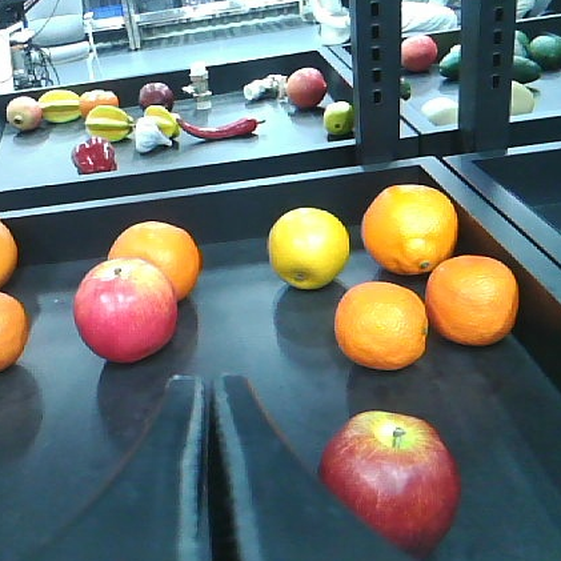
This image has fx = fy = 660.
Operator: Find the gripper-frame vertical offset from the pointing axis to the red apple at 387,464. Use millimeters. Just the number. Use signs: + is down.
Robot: +160
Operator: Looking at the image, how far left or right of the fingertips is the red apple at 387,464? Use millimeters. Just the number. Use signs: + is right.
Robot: +99
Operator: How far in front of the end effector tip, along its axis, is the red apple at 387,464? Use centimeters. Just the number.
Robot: 19.5
